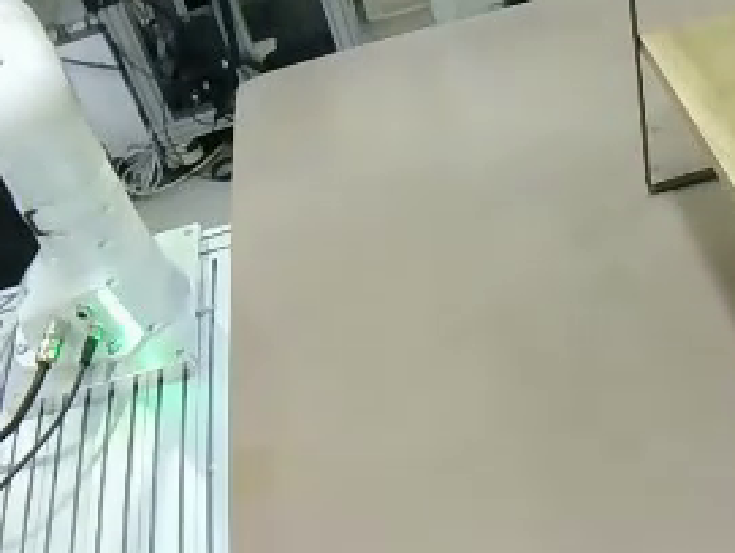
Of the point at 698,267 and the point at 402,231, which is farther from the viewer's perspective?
the point at 402,231

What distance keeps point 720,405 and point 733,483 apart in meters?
0.067

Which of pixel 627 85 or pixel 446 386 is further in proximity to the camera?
pixel 627 85

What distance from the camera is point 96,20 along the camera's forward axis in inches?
92.87

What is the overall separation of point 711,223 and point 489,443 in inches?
10.41

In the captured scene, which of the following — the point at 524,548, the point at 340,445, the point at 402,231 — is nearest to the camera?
the point at 524,548

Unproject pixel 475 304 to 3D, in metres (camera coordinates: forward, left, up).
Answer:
(0.806, -0.088, -0.023)

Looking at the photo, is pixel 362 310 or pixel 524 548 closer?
pixel 524 548

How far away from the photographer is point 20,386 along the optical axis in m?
1.137

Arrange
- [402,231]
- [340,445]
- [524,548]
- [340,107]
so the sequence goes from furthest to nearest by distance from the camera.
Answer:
[340,107] → [402,231] → [340,445] → [524,548]

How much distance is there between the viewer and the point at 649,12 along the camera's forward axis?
3.354 ft

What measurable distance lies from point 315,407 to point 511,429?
6.59 inches

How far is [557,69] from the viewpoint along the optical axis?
1.011 metres

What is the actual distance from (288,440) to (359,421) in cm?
5.9

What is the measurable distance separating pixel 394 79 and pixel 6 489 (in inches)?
24.79

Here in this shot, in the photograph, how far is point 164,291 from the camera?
1.091 meters

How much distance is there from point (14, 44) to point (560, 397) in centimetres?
56.2

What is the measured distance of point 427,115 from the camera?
1036mm

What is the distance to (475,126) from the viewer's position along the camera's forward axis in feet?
3.242

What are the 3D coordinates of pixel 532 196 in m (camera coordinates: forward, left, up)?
(0.877, -0.147, 0.072)

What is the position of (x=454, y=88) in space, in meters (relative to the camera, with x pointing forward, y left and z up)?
(1.052, -0.091, 0.203)

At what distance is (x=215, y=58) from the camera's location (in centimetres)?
271.7

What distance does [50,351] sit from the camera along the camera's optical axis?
3.639 feet
